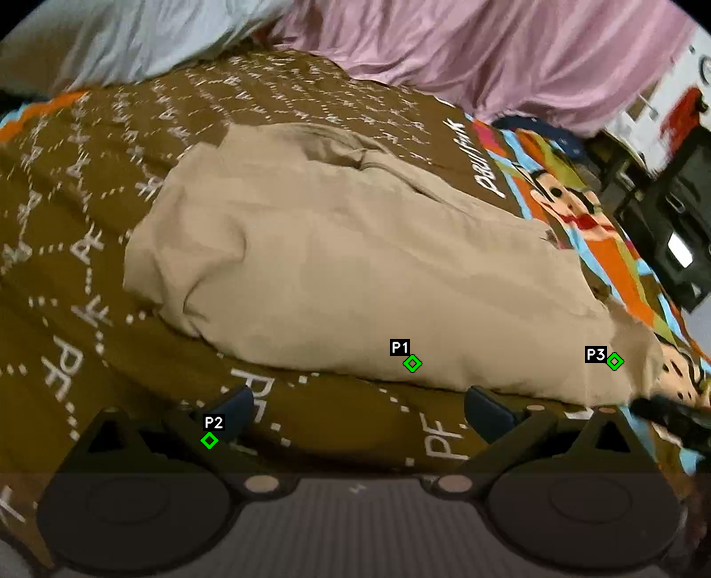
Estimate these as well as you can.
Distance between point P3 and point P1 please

29 cm

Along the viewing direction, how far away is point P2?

8 cm

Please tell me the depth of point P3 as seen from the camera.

30 cm

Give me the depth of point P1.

20 cm

